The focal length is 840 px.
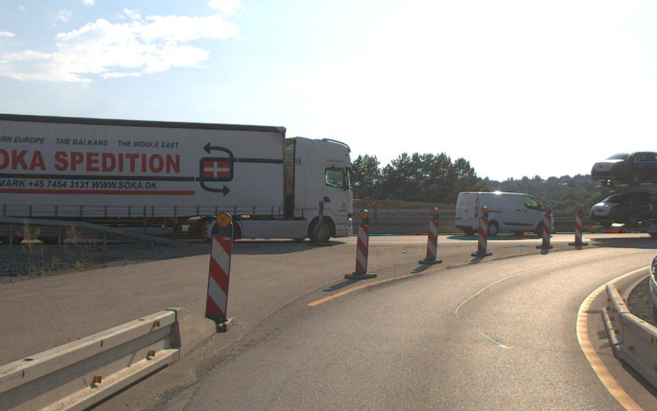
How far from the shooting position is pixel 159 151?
28.8m

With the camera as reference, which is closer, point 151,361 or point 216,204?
point 151,361

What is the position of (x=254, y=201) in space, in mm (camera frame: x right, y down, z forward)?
(-2667, -124, 30215)

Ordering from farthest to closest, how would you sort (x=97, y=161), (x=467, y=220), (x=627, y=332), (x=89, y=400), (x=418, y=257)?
(x=467, y=220) → (x=97, y=161) → (x=418, y=257) → (x=627, y=332) → (x=89, y=400)

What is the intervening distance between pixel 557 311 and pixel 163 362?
8286 mm

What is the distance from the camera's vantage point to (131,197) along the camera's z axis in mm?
28423

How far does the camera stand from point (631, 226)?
37.7m

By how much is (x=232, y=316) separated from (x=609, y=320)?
5623 millimetres

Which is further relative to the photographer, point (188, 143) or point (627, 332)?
point (188, 143)

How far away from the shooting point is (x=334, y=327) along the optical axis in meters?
11.7

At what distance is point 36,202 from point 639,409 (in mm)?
23217

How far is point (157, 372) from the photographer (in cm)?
796

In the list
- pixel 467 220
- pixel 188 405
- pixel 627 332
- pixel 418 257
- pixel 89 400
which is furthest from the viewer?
pixel 467 220

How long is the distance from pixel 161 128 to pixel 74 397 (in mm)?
23198

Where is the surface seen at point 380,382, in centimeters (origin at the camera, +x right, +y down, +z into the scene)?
(50, 161, 798)

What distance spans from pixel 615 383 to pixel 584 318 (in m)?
5.31

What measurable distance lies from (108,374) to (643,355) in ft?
19.2

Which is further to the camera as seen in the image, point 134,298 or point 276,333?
point 134,298

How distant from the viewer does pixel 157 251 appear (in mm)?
24907

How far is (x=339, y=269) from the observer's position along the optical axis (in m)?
21.0

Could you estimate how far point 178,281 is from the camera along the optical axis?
1684cm

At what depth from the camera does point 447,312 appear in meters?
13.6

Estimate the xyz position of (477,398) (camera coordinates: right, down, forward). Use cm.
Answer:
(131, 162, 734)
